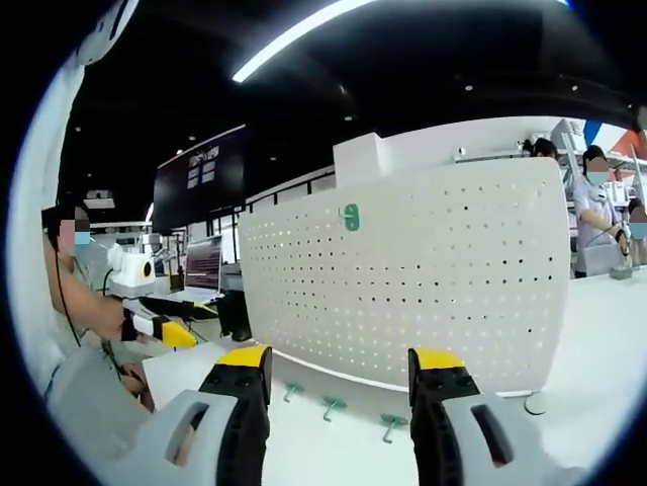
farther from camera (the spot at pixel (205, 275) vs the spot at pixel (278, 336)) ... the spot at pixel (205, 275)
depth gap the spot at pixel (280, 195) vs the spot at pixel (412, 141) ... 2.15 meters
depth to the spot at pixel (339, 144) ... 3.01 meters
camera range to the spot at pixel (483, 111) ... 1.84 meters
line length the spot at pixel (280, 195) to the spot at pixel (205, 275) ... 4.24 meters
